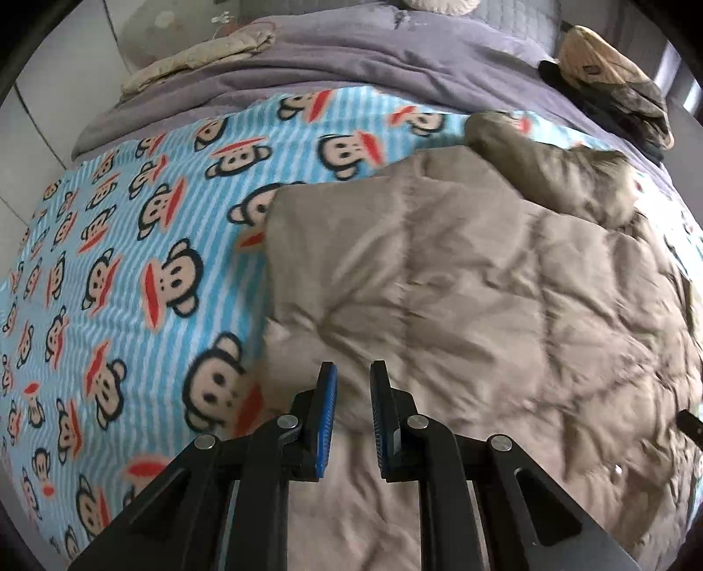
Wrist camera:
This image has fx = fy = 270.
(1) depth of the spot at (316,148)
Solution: About 0.261 metres
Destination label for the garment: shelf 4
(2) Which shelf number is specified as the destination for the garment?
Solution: The specified destination is shelf 4.
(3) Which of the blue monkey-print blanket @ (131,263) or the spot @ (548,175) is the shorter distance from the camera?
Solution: The spot @ (548,175)
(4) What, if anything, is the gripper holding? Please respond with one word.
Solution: Nothing
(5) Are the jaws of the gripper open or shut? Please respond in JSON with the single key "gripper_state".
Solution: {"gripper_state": "open"}
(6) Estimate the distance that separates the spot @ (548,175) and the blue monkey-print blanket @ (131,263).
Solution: About 0.420 metres
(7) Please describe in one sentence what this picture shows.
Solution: The picture shows a beige quilted garment lying on a blue striped fabric with a cartoon monkey print, with a purplish-grey sheet behind it and a black two-fingered gripper in the foreground.
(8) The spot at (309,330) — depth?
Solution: About 0.156 metres
